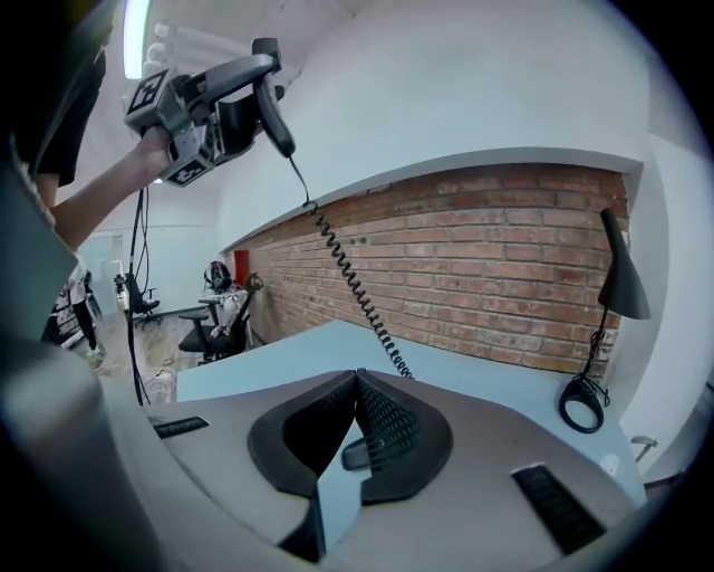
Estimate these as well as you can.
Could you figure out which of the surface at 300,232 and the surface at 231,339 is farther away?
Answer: The surface at 231,339
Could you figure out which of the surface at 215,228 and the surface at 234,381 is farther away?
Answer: The surface at 215,228
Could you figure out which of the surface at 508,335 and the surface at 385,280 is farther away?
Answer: The surface at 385,280
